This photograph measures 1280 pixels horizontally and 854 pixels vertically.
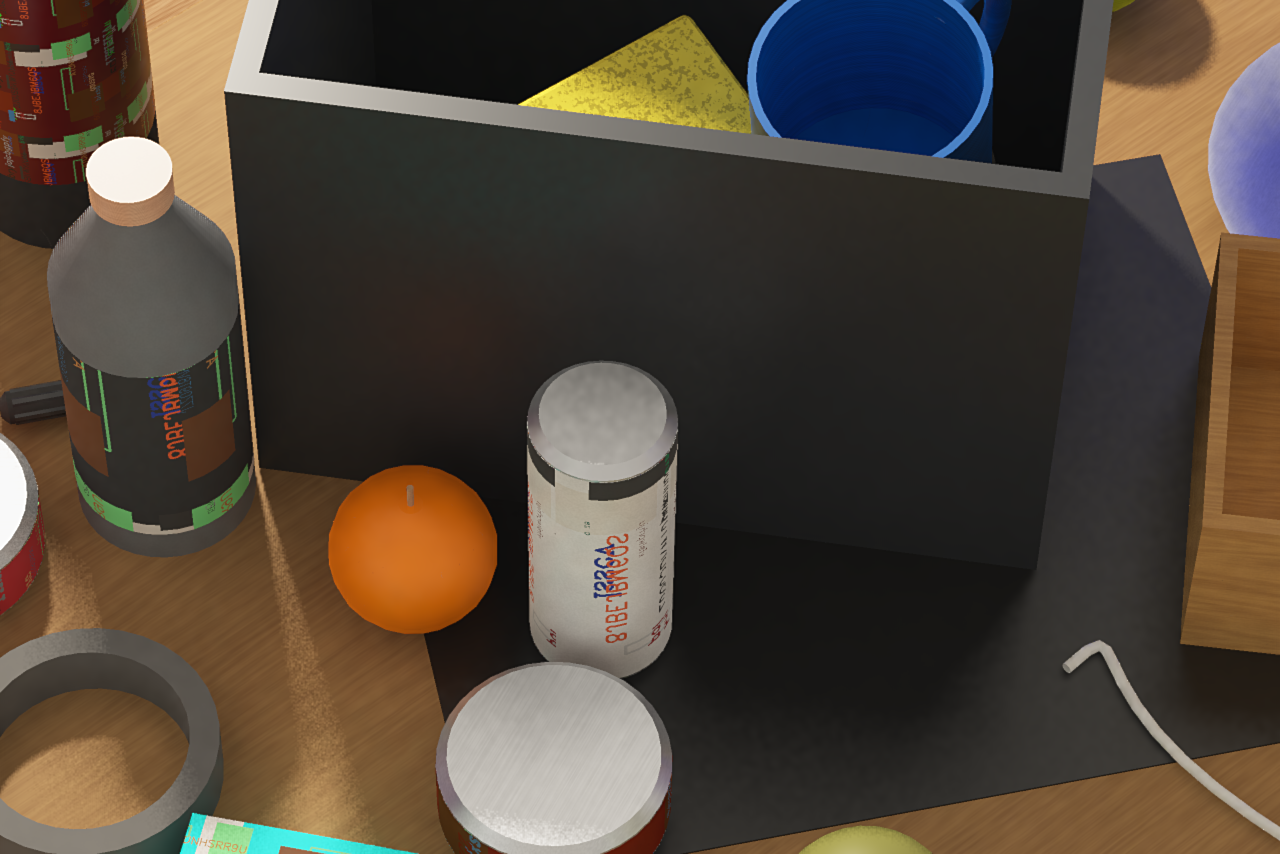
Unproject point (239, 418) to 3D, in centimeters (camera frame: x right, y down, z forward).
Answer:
(-14.9, -0.3, 169.2)

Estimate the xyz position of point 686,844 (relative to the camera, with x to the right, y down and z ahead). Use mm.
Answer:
(17, 151, 1651)

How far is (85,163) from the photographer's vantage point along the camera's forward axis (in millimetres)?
1776

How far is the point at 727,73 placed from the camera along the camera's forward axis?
1729 millimetres

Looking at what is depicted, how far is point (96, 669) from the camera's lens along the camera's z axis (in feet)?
5.510

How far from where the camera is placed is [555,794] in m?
1.622

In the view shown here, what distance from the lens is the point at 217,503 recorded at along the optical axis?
67.38 inches

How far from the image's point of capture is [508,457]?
1720mm

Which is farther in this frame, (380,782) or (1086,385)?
(1086,385)

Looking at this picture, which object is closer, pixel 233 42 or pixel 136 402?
pixel 136 402

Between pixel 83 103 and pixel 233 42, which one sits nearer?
pixel 83 103

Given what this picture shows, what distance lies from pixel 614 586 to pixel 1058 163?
306 mm

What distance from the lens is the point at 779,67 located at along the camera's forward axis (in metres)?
1.666

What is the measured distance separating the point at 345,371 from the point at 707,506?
0.148 metres

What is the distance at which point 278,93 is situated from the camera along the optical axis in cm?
157.4

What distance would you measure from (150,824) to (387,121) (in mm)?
268

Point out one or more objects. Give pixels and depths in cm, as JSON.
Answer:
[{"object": "bottle", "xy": [152, 360], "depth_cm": 162.9}]

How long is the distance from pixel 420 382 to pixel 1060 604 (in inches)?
10.05
